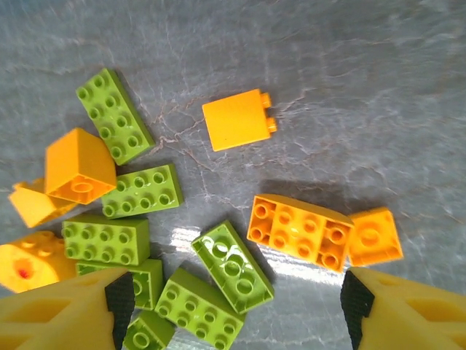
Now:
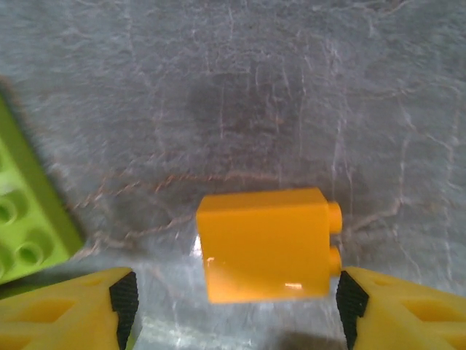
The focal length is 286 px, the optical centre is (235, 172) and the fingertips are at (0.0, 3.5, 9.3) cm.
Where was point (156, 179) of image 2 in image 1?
[186, 102]
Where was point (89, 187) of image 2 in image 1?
[156, 113]
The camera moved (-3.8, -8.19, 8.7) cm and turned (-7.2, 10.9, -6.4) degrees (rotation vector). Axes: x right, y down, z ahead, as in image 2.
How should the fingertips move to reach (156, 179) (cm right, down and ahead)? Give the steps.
In image 1: (186, 102)
Lens distortion: small
Without the rotation = (186, 102) rotated by (7.2, -10.9, 6.4) degrees = (135, 49)
Shift in y = 49 - 179 = -130 px
Pixels from centre = 49 - 172 = -123 px
Depth = (focal length · move down - pixels from centre · move ahead) / shift = (286 · (-8.19) - (-123) · 8.7) / (-130) = (-2342.34 - (-1070.1)) / (-130) = -1272.24 / (-130) = 9.8 cm
Right of the camera = (x - centre x) · depth / focal length = (156 - 235) · 9.8 / 286 = -2.7 cm
Down from the camera = (y - centre y) · depth / focal length = (179 - 172) · 9.8 / 286 = 0.2 cm
From the fingertips = (right, down, depth) - fingertips = (-2.7, 0.2, 9.8) - (0.0, 3.5, 9.3) = (-2.7, -3.3, 0.5) cm
If I closed now, would that point be between the fingertips? no
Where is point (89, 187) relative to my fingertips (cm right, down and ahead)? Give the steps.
In image 1: (156, 113)
Lens distortion: small
Without the rotation = (156, 113) rotated by (7.2, -10.9, 6.4) degrees = (99, 55)
Shift in y = 55 - 187 = -132 px
Pixels from centre = 55 - 172 = -117 px
Depth = (focal length · move down - pixels from centre · move ahead) / shift = (286 · (-8.19) - (-117) · 8.7) / (-132) = (-2342.34 - (-1017.9)) / (-132) = -1324.44 / (-132) = 10.0 cm
Right of the camera = (x - centre x) · depth / focal length = (89 - 235) · 10.0 / 286 = -5.1 cm
Down from the camera = (y - centre y) · depth / focal length = (187 - 172) · 10.0 / 286 = 0.5 cm
From the fingertips = (right, down, depth) - fingertips = (-5.1, 0.5, 10.0) - (0.0, 3.5, 9.3) = (-5.1, -3.0, 0.7) cm
If I closed now, would that point be between the fingertips? no
